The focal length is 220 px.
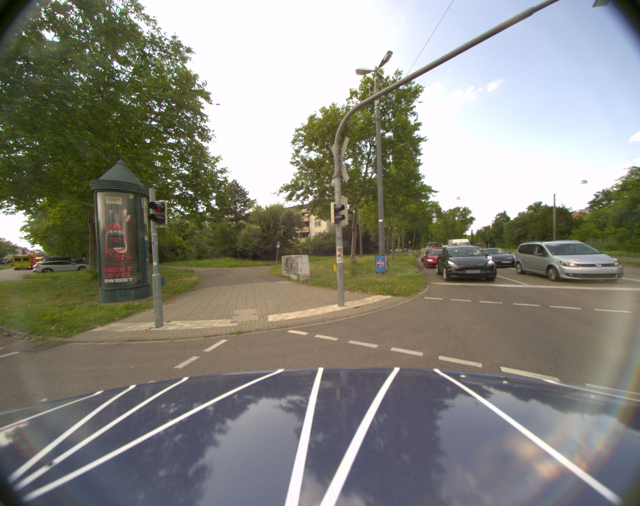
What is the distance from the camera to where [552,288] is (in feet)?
26.9

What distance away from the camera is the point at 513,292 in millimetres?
7859

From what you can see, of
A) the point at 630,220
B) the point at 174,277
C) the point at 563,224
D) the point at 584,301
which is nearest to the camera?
the point at 584,301

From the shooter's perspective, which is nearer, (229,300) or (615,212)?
(229,300)

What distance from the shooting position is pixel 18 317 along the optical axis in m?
6.59

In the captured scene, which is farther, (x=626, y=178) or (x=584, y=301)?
(x=626, y=178)

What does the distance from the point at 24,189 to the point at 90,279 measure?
7663 millimetres

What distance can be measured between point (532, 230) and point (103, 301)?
6774 cm

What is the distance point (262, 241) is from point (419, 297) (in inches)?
1027

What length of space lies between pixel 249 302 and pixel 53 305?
23.3 ft

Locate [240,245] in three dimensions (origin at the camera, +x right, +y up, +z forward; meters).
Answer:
(-11.65, 1.43, 32.26)

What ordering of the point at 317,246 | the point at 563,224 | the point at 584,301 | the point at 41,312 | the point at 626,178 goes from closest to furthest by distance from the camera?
the point at 584,301
the point at 41,312
the point at 626,178
the point at 317,246
the point at 563,224

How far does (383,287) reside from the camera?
9117 mm

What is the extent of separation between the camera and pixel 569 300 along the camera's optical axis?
21.2 feet

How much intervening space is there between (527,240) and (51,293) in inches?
3003

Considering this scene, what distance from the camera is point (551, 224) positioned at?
1811 inches

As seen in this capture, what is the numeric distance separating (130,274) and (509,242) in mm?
87792

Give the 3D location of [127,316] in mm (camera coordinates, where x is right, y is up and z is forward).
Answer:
(-5738, -1803, 6636)

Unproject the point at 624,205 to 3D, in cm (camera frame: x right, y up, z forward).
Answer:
(2869, 475, 2126)

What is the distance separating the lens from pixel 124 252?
26.9ft

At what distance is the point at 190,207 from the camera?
15072mm

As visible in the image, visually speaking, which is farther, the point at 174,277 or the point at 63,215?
the point at 63,215

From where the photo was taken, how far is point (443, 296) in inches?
304
